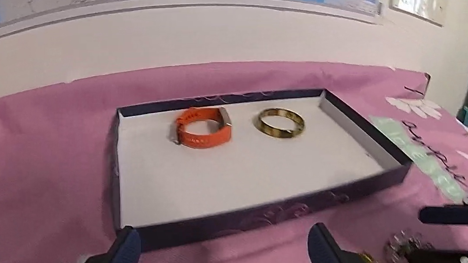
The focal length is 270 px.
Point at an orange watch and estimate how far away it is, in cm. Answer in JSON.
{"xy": [195, 114], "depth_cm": 33.2}
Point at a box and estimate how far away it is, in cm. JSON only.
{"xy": [178, 193], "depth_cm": 24.0}
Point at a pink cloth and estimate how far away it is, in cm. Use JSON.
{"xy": [16, 205], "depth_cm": 20.9}
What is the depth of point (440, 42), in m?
0.515
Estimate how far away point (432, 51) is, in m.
0.528
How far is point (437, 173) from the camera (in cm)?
27.7
